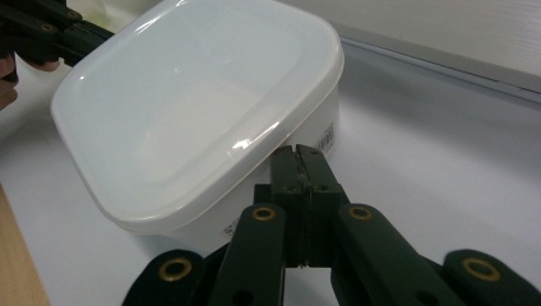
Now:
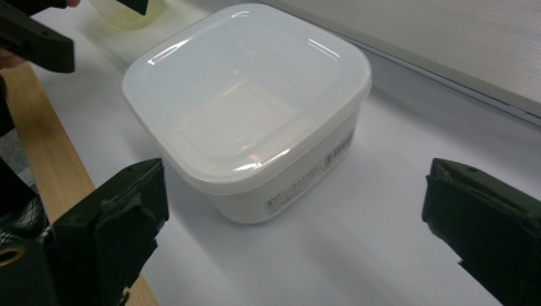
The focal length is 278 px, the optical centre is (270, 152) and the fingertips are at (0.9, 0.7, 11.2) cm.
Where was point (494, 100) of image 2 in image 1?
[480, 77]
